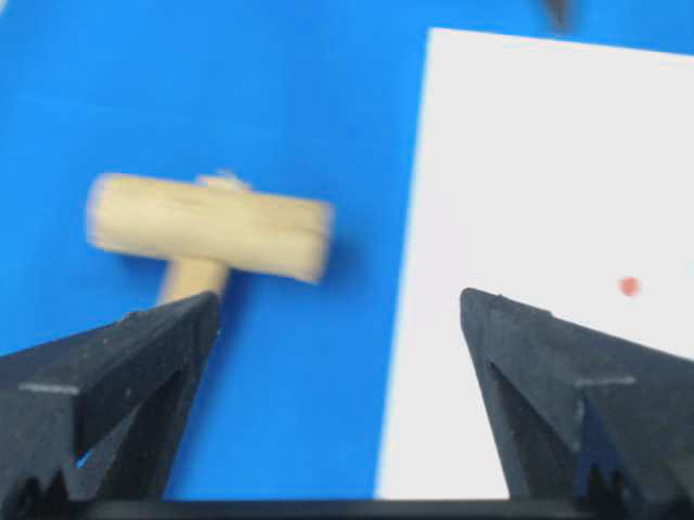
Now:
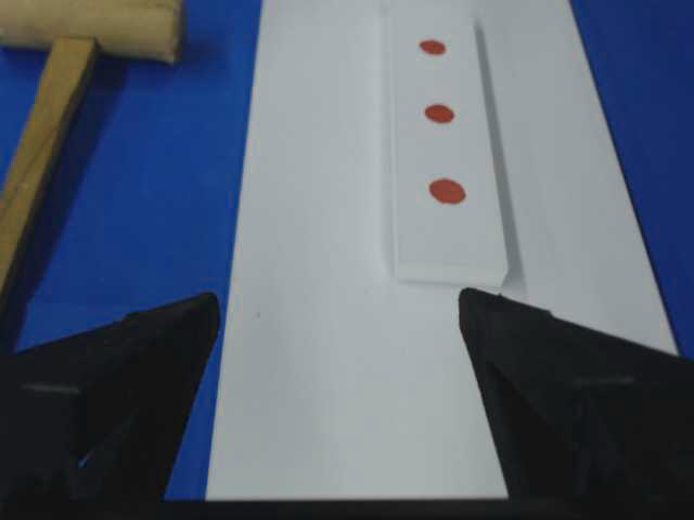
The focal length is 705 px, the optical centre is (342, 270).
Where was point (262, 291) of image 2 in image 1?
out of view
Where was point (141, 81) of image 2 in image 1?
[274, 291]
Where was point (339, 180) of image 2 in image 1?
hidden
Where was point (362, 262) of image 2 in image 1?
out of view
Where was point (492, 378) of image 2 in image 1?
on the gripper
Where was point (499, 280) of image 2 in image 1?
out of view
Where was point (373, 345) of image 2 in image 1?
out of view
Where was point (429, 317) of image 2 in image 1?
out of view
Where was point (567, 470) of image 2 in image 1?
on the gripper
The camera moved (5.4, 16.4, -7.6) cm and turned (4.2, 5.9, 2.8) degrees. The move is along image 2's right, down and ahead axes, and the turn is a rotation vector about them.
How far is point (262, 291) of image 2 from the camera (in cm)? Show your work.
Same point in image 1: out of view, so can't triangulate
Depth by eye ≈ 36.3 cm
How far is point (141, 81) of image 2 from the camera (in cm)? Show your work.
Same point in image 1: (274, 291)
Lens distortion: small
Without the rotation = (274, 291) rotated by (-4.2, -5.9, -2.8) degrees = (202, 349)
Shift in y = 349 − 81 = 268 px
Pixels from centre = 349 − 270 = 79 px
Depth = (focal length × move down − pixels from centre × move ahead) ÷ shift = (705 × 16.4 − 79 × (-7.6)) ÷ 268 = (11562 − (-600.4)) ÷ 268 = 12162.4 ÷ 268 = 45.4 cm
